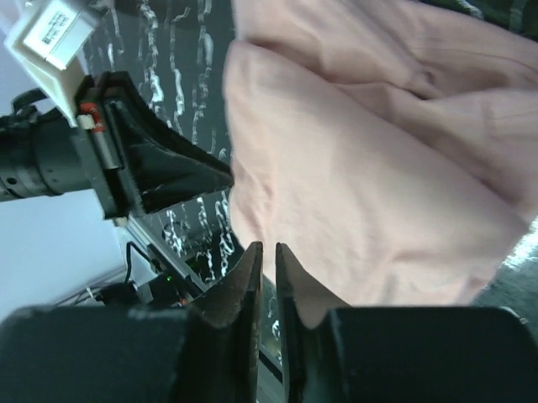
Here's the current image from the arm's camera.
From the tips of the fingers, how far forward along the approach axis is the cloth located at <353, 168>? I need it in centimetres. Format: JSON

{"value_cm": 5.2}

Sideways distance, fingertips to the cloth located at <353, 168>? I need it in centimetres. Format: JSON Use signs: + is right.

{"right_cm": 4.7}

